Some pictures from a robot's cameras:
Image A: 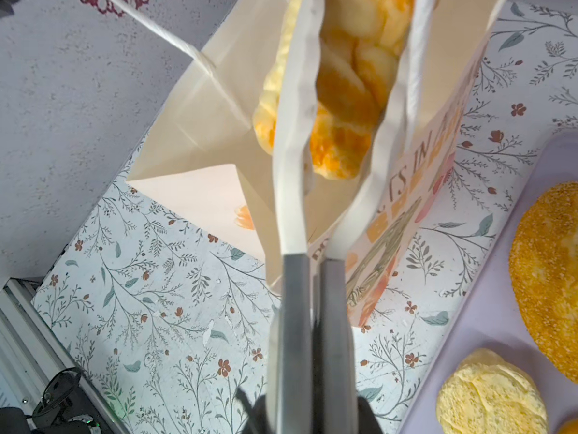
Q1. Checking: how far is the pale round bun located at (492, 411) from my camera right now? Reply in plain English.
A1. Its depth is about 9.7 inches.

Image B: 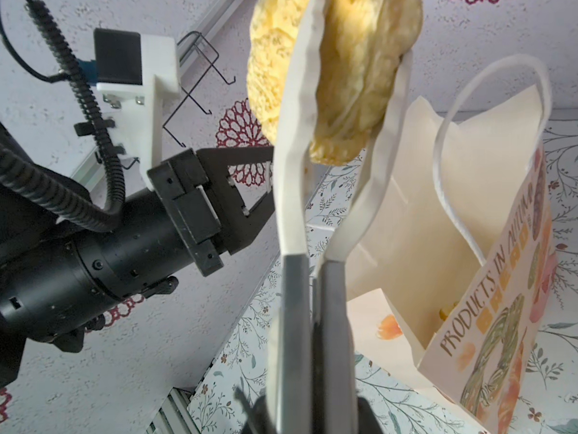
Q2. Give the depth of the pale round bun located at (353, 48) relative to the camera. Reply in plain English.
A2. Somewhere near 4.0 inches.

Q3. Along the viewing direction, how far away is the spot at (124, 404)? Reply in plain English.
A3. I'd say 25.5 inches.

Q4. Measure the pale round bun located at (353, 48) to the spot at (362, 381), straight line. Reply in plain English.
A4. Somewhere around 17.8 inches.

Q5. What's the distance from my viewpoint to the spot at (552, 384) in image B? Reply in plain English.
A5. About 12.7 inches from the camera.

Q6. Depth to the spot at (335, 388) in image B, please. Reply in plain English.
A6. I'd estimate 2.8 inches.

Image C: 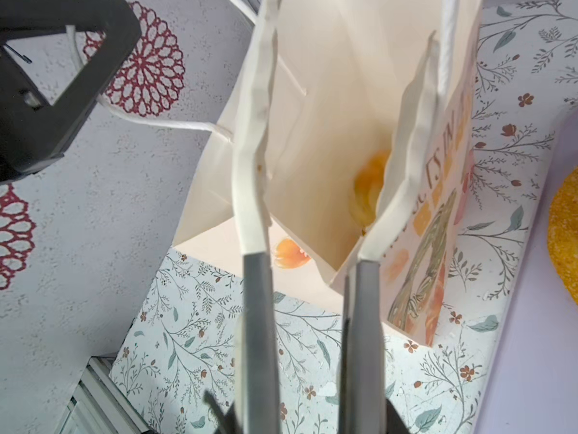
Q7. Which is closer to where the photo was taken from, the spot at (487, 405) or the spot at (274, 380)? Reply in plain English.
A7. The spot at (274, 380) is the nearer one.

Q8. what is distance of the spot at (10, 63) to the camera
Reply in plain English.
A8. That's 6.0 inches.

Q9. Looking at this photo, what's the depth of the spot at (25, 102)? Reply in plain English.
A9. It's 6.0 inches away.

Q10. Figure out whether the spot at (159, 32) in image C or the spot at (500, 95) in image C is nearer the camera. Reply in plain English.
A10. The spot at (500, 95) in image C is closest.

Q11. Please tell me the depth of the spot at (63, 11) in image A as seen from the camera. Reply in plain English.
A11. I'd say 19.5 inches.

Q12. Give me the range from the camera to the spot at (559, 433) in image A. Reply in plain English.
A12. Looks like 10.0 inches.

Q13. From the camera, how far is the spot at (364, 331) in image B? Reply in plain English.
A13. I'd say 9.3 inches.

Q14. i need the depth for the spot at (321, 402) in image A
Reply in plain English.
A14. The depth is 2.8 inches.

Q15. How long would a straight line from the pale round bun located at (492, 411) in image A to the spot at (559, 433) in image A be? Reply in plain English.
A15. ~2.8 inches

